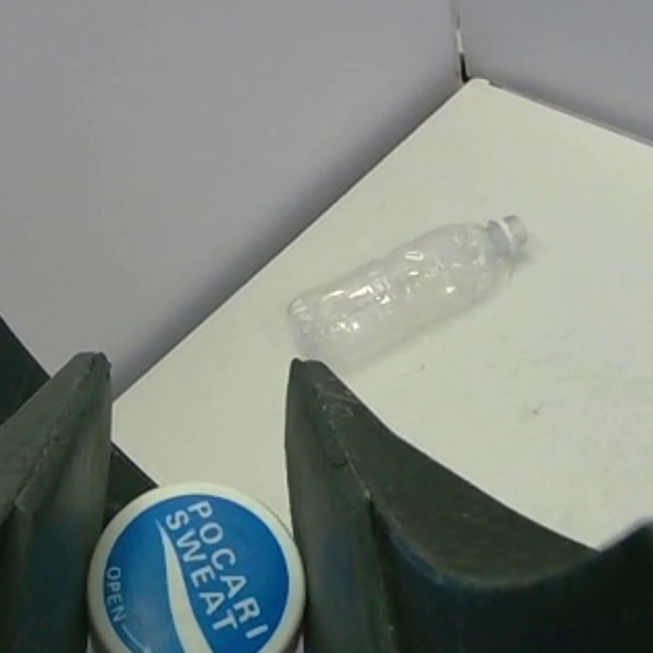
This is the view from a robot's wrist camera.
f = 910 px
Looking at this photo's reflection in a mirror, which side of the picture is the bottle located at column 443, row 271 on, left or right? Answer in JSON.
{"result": "left"}
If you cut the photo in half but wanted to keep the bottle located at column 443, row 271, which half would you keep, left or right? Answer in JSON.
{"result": "right"}
